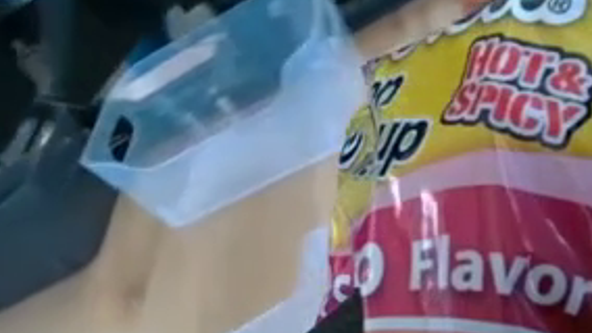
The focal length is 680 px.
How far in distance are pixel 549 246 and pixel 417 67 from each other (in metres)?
0.031

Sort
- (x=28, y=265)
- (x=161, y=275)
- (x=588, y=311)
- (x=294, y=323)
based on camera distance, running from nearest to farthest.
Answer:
(x=588, y=311), (x=294, y=323), (x=161, y=275), (x=28, y=265)

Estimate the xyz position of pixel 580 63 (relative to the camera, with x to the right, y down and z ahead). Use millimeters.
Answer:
(32, -12, 74)

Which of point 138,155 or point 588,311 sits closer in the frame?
point 588,311

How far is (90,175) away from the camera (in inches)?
24.05

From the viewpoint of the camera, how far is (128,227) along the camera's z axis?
0.579m

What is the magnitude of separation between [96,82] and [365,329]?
0.161 metres

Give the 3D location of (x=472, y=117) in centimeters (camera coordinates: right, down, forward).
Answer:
(2.1, -0.6, 7.8)

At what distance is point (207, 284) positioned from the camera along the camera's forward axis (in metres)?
0.457

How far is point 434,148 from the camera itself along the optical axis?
0.080 m

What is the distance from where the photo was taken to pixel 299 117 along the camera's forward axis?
46.4 cm

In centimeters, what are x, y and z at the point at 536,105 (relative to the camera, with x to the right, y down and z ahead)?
(2.7, -0.7, 7.4)

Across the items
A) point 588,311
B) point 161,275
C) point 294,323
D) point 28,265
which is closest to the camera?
point 588,311

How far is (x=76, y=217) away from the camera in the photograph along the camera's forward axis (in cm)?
56.9

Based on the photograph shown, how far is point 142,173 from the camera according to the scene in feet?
1.618

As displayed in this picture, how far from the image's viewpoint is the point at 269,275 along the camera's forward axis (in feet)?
1.389

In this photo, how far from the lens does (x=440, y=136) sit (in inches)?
3.16

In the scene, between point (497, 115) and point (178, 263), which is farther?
point (178, 263)

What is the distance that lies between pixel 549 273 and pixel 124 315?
1.489ft

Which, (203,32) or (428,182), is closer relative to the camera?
(428,182)

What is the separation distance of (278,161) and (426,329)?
0.413m

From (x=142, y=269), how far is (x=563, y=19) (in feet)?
1.553

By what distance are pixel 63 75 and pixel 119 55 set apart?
35 mm
